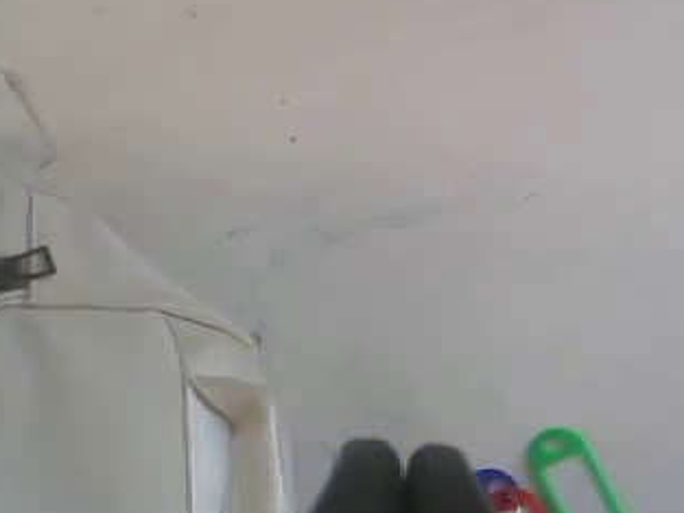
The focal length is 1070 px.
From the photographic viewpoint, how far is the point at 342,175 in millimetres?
472

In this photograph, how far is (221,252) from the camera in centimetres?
46.2

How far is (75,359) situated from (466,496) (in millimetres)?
291

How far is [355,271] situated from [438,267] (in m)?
0.03

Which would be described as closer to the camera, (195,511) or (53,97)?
(195,511)

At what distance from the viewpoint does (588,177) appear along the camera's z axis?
44.8 centimetres

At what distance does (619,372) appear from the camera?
0.40 m

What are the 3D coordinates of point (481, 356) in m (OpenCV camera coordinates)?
(0.054, 0.039, 0.413)

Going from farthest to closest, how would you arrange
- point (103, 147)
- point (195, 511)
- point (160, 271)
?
point (103, 147)
point (160, 271)
point (195, 511)

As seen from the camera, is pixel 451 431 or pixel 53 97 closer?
pixel 451 431

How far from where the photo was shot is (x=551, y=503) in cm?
37.6

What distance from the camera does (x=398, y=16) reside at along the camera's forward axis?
51.7cm

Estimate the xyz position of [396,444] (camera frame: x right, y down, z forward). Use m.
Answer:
(0.020, 0.070, 0.401)

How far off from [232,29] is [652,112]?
207 millimetres

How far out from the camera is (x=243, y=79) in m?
0.51

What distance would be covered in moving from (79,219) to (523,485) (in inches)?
7.55

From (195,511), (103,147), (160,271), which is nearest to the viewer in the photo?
(195,511)

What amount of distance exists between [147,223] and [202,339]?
9.6 cm

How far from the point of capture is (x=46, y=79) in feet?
1.75

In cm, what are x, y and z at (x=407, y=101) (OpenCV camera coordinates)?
(3.0, -7.1, 48.8)

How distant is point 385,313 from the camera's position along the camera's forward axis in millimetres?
431

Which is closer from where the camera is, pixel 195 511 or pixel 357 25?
pixel 195 511

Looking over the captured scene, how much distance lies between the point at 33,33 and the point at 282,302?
0.22 m
